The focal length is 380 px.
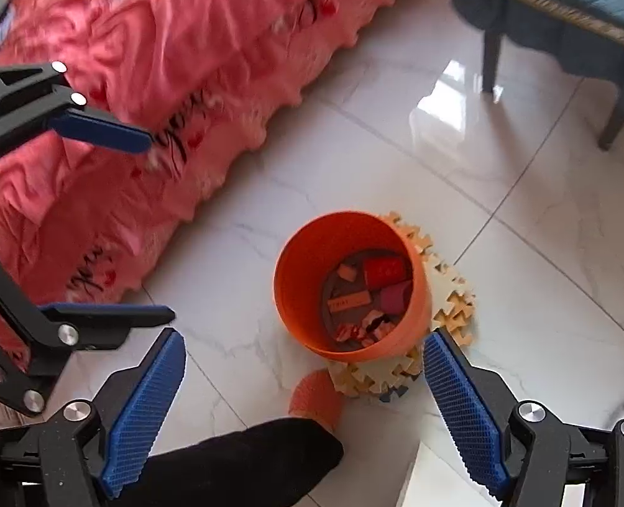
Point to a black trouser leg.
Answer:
[225,491]

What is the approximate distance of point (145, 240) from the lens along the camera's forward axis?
3.007 feet

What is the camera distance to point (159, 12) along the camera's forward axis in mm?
580

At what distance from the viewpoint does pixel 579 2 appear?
434 mm

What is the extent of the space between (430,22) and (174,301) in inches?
44.20

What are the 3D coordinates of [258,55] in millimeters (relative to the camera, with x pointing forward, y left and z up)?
(773, 119, 443)

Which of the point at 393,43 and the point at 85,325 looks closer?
the point at 85,325

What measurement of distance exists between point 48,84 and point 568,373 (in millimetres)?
906

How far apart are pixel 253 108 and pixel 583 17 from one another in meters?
0.768

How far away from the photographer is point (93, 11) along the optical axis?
644mm

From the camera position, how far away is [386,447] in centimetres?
74.3

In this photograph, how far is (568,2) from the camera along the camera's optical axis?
0.447 metres

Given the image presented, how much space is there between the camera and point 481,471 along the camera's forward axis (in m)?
0.072

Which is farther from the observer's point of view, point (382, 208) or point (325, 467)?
point (382, 208)

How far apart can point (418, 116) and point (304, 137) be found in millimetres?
313

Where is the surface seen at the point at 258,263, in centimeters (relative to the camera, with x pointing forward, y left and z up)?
(96.0, 13.5, -2.5)

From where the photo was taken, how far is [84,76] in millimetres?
582
